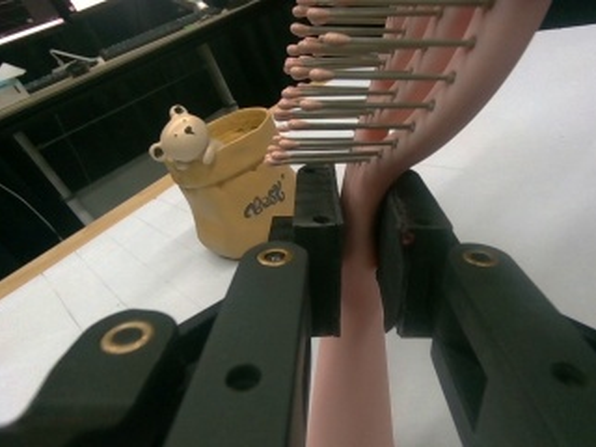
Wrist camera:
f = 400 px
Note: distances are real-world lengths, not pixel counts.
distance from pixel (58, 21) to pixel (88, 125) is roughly 1.2 ft
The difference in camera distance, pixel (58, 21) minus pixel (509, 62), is 4.3 ft.
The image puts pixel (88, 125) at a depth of 5.2 ft.
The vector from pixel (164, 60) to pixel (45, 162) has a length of 1.9 ft.
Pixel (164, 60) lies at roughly 4.0 ft from the camera.
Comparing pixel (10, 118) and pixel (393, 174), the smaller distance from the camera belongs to pixel (393, 174).
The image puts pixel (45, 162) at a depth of 4.8 ft.
